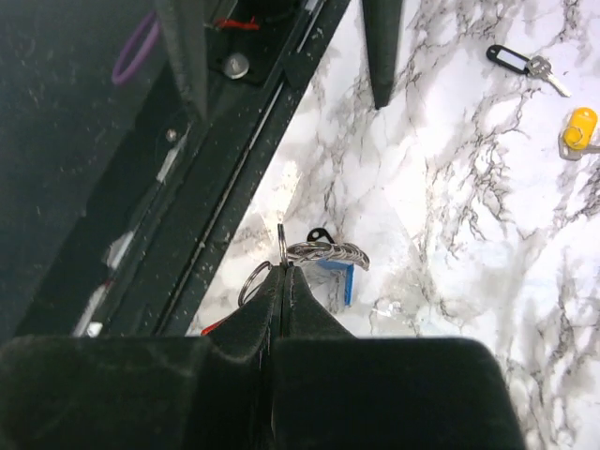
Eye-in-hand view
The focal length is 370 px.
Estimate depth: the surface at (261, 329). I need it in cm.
approx. 8.7cm
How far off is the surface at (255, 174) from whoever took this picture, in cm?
approx. 37.2cm
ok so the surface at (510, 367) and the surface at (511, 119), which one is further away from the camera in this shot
the surface at (511, 119)
